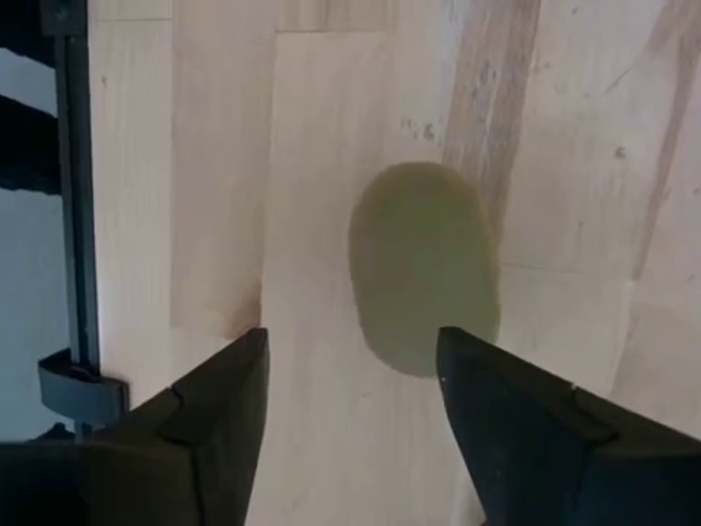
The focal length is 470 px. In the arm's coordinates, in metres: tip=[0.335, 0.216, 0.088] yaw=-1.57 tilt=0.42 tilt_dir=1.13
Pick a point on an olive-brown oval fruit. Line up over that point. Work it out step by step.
Olive-brown oval fruit: pixel (424, 271)
Going straight down, the gripper lands at: (391, 301)
Error right in the picture ≈ 0.009 m
Error up in the picture ≈ 0.010 m
Picture right, in the arm's axes = (cos(yaw), sin(yaw)) = (cos(-1.57), sin(-1.57)) = (0.001, -1.000)
Picture up, in the arm's axes = (-sin(yaw), cos(yaw)) = (1.000, 0.001)
Move = error right × picture right + error up × picture up = 0.009 × (0.001, -1.000) + 0.010 × (1.000, 0.001) = (0.010, -0.009) m
New position = tip + move = (0.335, 0.216) + (0.010, -0.009) = (0.345, 0.207) m
Distance to move = √(0.010² + (-0.009)²) = 0.013 m
Lined up already (within 0.02 m)? 0.013 < 0.02, so yes
